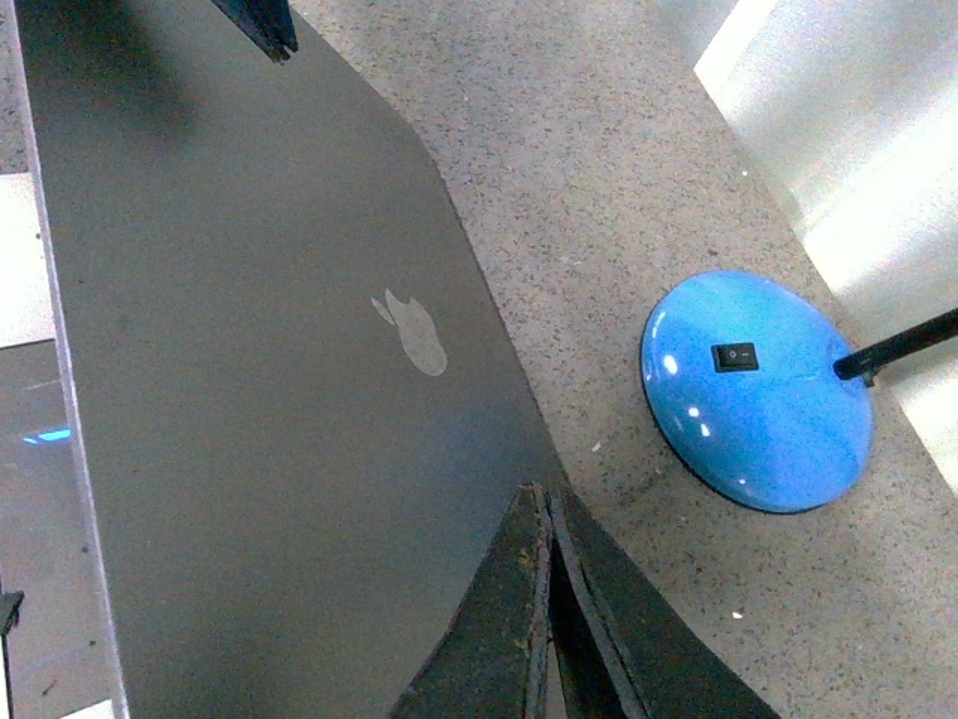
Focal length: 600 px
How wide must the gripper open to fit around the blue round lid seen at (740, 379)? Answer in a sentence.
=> The blue round lid seen at (740, 379) is approximately 13.8 centimetres in width.
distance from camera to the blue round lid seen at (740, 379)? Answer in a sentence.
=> The camera's distance to the blue round lid seen at (740, 379) comes out to 30.0 centimetres.
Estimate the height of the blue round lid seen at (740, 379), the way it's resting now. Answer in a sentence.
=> The blue round lid seen at (740, 379) stands 3.1 centimetres high.
